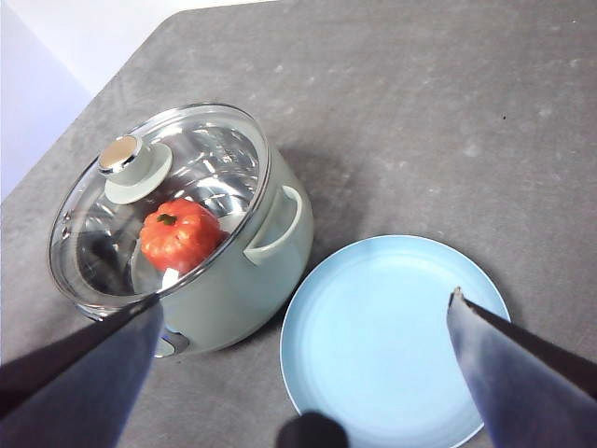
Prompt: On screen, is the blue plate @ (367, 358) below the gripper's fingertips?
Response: Yes.

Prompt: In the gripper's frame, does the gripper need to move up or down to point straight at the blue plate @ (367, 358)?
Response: It's down in the gripper's frame.

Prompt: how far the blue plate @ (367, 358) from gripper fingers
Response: The blue plate @ (367, 358) is 0.267 m away.

